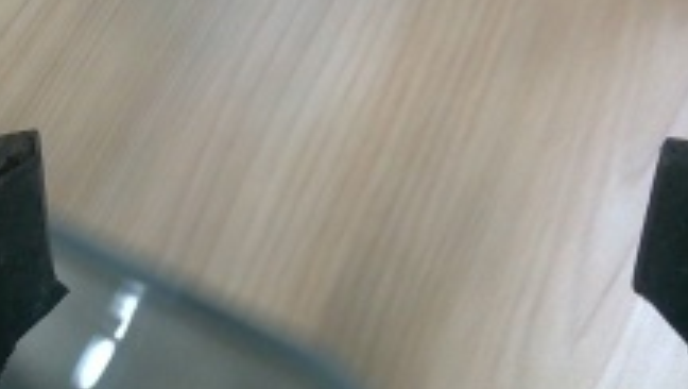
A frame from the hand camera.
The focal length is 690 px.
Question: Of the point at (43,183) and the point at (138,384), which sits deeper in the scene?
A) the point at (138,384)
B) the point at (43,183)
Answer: A)

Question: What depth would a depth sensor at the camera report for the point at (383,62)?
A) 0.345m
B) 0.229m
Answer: B)

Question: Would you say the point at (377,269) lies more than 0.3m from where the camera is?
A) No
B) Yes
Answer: A)

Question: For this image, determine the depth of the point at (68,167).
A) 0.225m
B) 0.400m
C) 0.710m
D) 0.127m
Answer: A)

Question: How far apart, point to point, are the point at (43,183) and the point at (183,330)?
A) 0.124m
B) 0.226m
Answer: A)

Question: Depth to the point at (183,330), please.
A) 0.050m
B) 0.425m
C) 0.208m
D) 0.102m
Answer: C)

